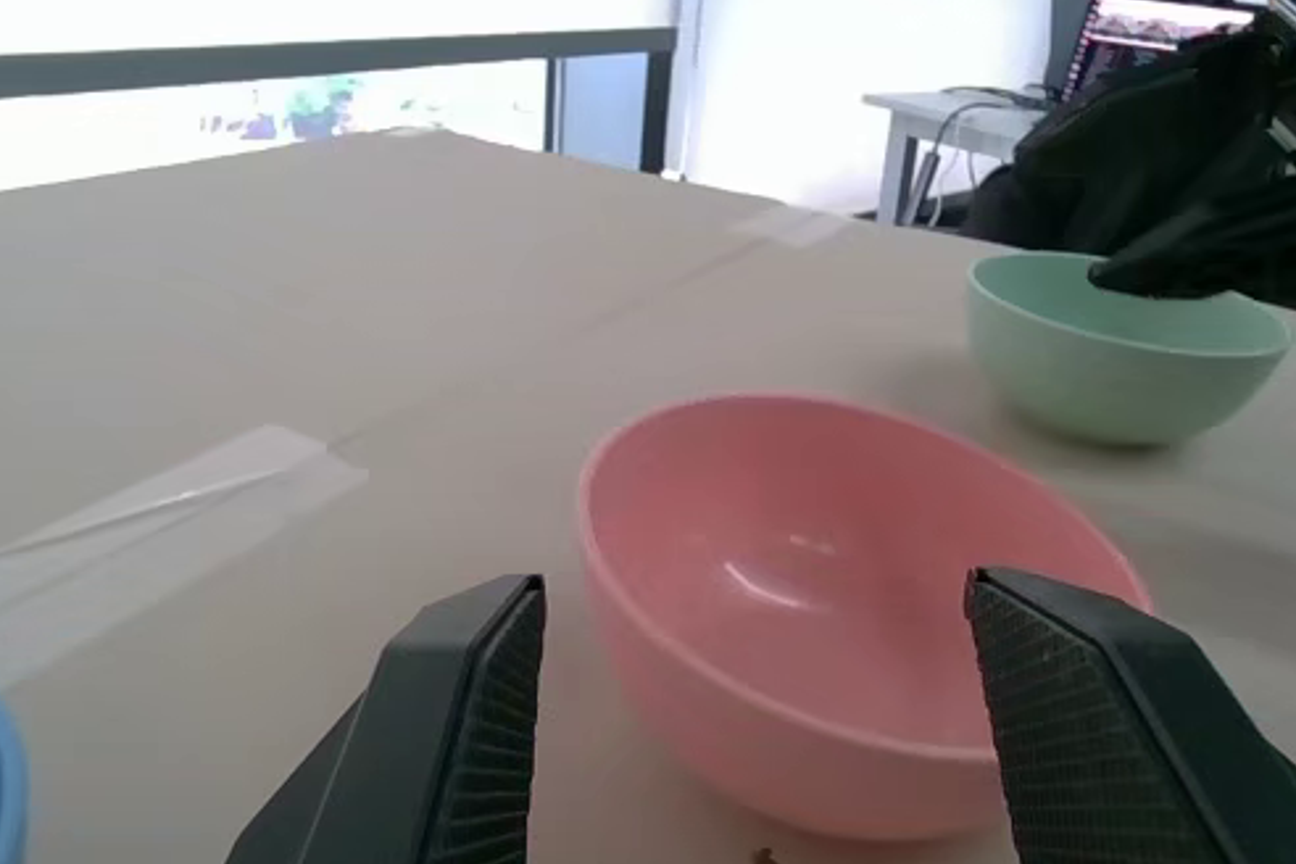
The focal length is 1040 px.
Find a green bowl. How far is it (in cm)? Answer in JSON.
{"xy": [1141, 354], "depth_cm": 37.3}
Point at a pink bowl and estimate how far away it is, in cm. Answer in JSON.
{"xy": [783, 549], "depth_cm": 31.1}
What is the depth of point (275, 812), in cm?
6.7
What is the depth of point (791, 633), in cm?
29.0
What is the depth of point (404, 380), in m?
0.443
